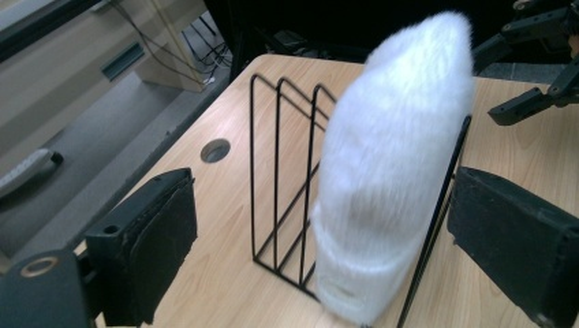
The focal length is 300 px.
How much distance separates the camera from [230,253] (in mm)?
340

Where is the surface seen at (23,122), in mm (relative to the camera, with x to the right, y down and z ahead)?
(-941, -149, 1041)

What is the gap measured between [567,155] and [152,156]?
4.702 feet

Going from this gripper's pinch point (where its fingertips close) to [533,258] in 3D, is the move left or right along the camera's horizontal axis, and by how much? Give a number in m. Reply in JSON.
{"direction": "right", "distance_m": 0.046}

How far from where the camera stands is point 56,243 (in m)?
1.19

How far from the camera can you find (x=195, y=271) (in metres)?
0.34

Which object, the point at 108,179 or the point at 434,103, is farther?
the point at 108,179

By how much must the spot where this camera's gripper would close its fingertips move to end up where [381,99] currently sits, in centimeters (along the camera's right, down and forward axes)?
(4.0, -4.3, 4.6)

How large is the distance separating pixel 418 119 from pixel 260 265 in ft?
0.78

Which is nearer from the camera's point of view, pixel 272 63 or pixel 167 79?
pixel 272 63

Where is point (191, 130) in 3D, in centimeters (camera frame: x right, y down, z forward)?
(-16.5, -5.7, 49.9)

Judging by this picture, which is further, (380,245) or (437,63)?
(380,245)

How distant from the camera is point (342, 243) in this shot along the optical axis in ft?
0.69

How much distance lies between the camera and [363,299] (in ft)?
0.75

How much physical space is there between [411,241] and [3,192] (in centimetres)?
181.3

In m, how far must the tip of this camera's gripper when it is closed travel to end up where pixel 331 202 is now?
0.09

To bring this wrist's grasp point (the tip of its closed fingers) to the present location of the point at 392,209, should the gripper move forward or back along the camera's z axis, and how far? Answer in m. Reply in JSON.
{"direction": "forward", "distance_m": 0.057}

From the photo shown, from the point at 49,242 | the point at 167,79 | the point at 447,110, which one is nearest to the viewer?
the point at 447,110

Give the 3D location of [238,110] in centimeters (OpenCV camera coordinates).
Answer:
(-8.7, -9.2, 50.3)

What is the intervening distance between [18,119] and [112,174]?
1.394 ft

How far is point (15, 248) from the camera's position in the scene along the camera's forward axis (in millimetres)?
1231

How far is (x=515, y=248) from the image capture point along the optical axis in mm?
72

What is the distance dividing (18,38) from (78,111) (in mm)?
489

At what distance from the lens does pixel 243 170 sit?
415 millimetres

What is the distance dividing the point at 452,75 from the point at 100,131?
186.5 cm

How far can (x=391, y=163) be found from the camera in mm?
159

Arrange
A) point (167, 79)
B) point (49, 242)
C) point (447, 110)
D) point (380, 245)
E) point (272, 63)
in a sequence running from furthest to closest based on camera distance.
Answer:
1. point (167, 79)
2. point (49, 242)
3. point (272, 63)
4. point (380, 245)
5. point (447, 110)
